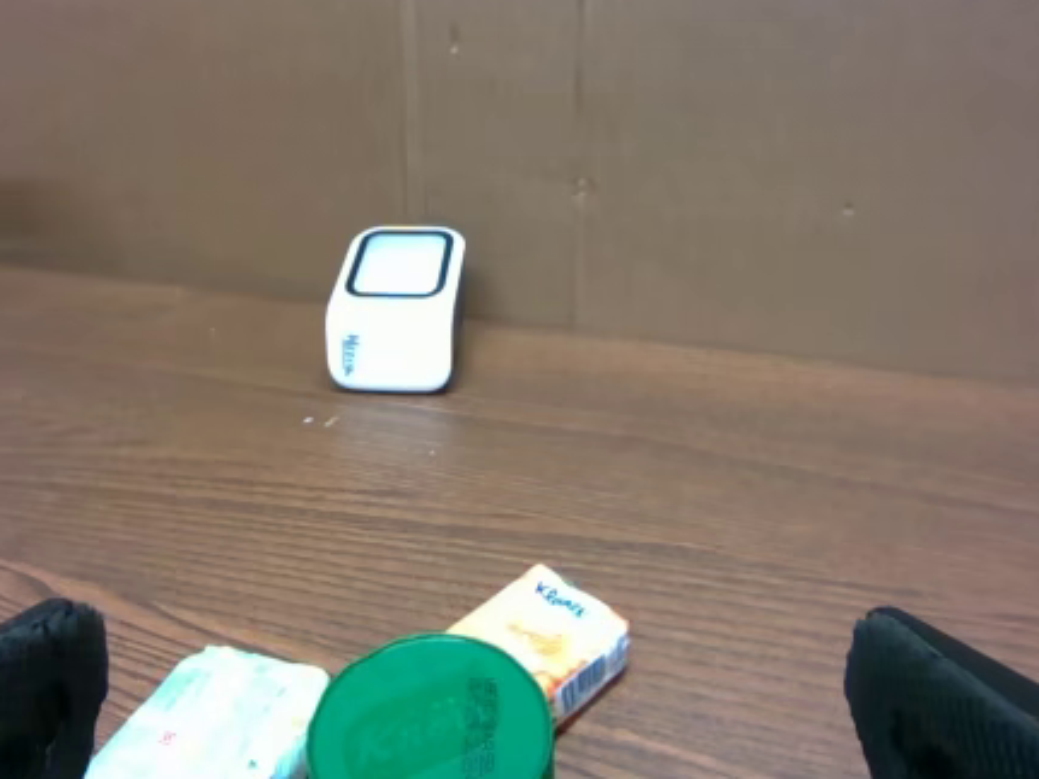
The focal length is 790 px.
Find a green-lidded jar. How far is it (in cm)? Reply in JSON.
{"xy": [432, 724], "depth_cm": 20.6}
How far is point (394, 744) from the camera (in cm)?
20.2
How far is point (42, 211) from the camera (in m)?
0.836
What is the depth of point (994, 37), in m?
0.471
